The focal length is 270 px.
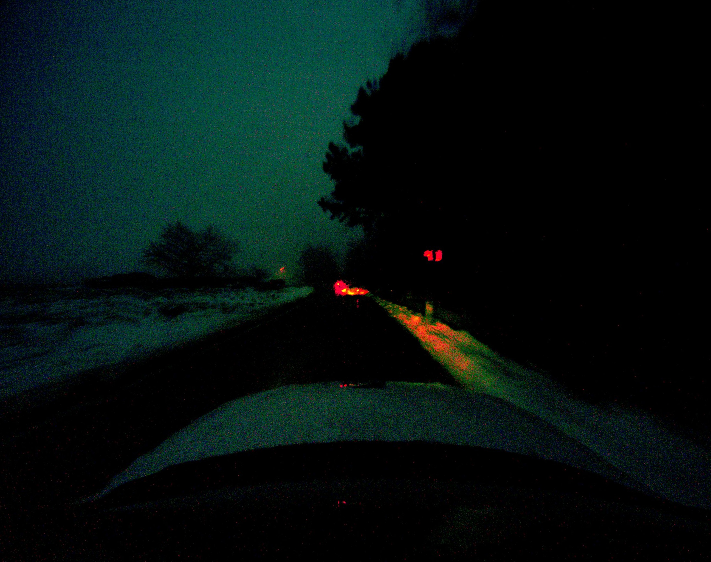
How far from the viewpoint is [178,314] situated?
10.2 metres

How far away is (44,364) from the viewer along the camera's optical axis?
191 inches

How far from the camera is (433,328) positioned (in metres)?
8.11

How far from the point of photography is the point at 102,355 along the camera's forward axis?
18.0 feet

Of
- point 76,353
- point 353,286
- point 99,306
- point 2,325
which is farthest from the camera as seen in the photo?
point 353,286

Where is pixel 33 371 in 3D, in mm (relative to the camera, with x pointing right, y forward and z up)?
(-5549, 4522, -1540)

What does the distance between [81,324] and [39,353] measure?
371cm

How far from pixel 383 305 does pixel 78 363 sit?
13.2 meters

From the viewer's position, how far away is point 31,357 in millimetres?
5194

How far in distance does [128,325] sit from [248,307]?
22.2ft

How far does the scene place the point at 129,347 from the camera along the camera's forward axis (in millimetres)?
5956

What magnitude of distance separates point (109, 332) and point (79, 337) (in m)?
0.73

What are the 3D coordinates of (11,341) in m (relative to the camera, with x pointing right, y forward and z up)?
(-8.41, 6.41, -1.47)

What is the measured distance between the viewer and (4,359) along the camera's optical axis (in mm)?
5201

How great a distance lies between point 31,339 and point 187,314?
4.19 m

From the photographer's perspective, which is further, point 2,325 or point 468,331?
point 2,325

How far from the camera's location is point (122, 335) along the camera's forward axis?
7039mm

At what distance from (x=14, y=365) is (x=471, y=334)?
360 inches

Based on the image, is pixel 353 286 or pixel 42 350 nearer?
pixel 42 350

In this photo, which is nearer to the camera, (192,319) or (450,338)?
(450,338)

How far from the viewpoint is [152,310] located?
12.6 meters

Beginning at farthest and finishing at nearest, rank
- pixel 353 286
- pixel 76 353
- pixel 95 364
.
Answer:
pixel 353 286 > pixel 76 353 > pixel 95 364

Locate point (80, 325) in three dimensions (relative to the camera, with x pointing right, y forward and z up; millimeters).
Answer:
(-8655, 8221, -1418)
